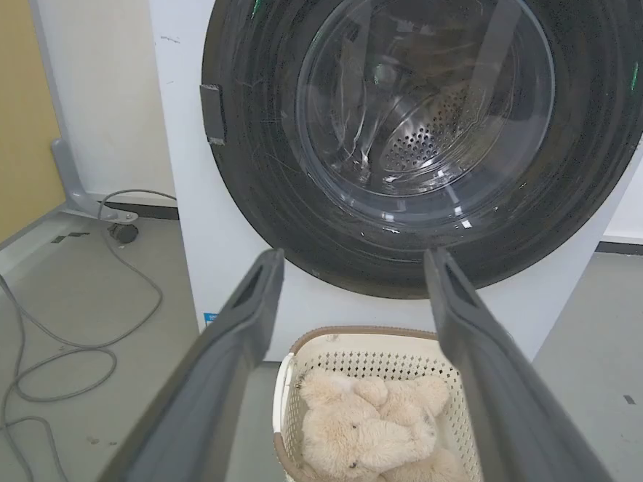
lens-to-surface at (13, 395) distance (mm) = 628
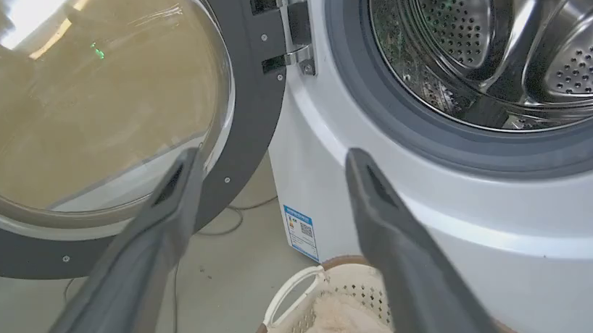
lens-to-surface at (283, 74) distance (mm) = 448
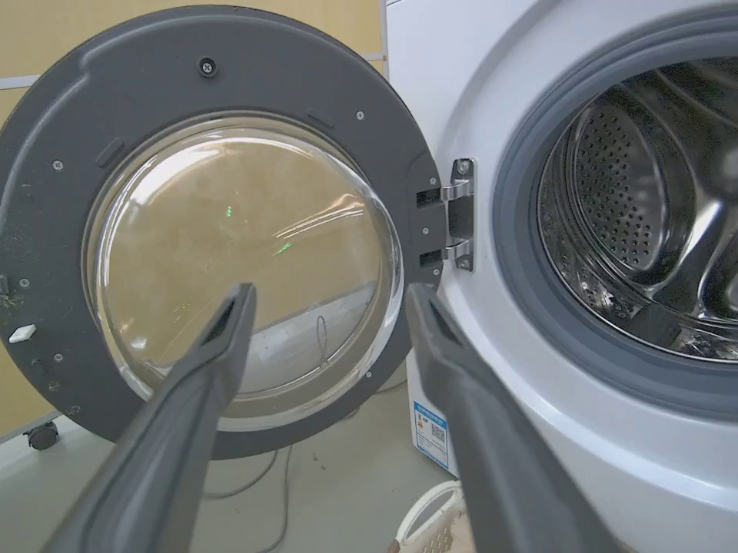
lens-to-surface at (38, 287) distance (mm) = 285
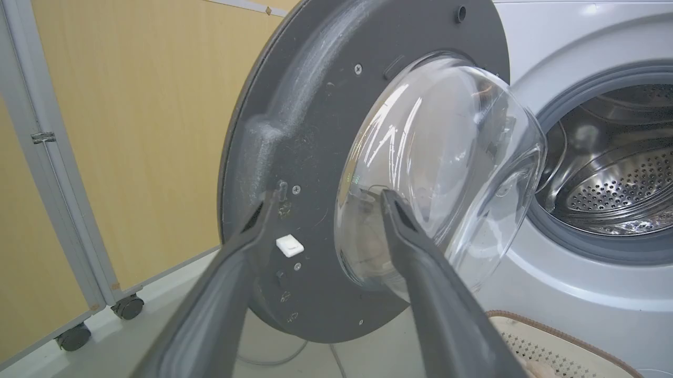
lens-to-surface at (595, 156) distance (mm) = 684
